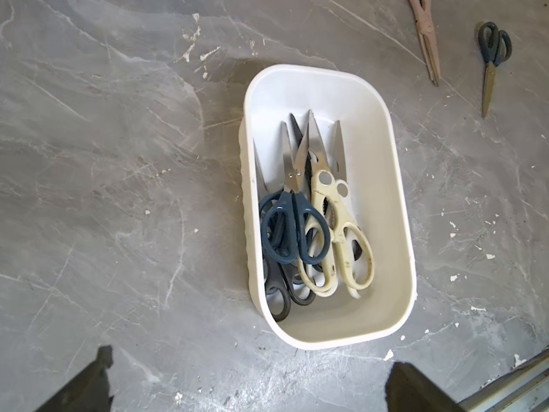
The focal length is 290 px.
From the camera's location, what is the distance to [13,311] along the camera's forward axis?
0.214 metres

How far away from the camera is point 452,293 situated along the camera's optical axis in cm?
39.7

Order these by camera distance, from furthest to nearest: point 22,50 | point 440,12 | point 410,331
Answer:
point 440,12 > point 410,331 > point 22,50

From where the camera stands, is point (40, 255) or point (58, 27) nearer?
point (40, 255)

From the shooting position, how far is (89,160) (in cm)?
25.8

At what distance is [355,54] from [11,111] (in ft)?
1.315

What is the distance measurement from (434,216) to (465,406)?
218 millimetres

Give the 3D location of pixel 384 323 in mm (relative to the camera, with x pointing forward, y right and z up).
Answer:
(279, 101, -103)

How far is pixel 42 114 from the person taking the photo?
250mm

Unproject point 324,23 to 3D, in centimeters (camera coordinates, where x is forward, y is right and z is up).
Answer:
(40.4, 6.4, 22.8)

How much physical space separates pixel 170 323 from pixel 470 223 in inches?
16.29

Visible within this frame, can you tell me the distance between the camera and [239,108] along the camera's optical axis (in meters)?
0.331

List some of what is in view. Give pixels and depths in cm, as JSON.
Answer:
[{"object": "scissors", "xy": [300, 213], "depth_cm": 29.0}, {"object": "tabletop", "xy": [8, 187], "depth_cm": 22.9}, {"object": "storage box", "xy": [380, 213], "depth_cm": 33.0}]

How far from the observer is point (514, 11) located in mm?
591

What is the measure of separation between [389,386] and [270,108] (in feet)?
0.937

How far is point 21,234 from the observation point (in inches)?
8.91

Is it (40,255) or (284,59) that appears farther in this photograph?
(284,59)

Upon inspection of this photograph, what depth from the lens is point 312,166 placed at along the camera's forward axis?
1.083ft
